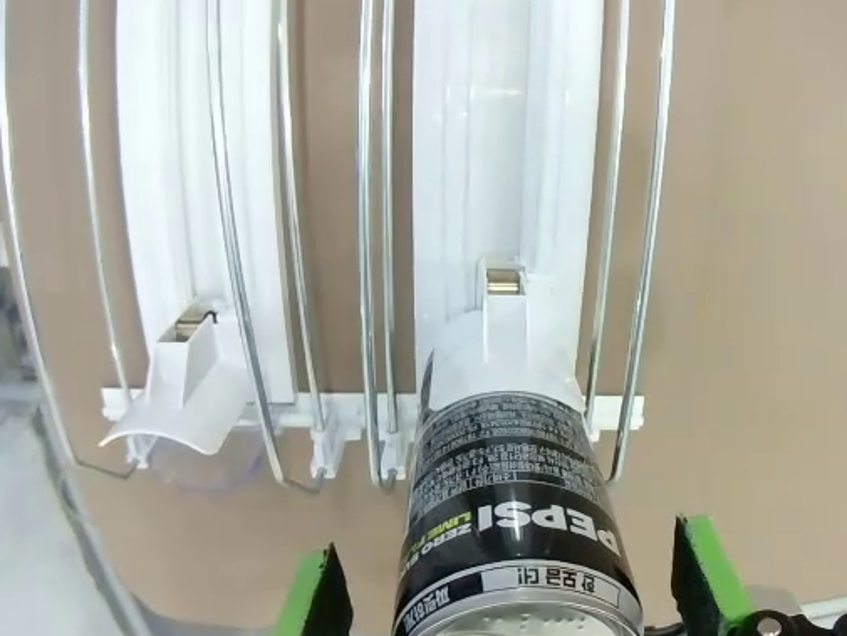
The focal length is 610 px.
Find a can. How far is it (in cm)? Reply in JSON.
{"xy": [519, 618], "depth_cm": 10.2}
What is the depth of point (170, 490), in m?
0.279
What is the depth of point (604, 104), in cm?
20.6
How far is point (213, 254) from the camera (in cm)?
22.1
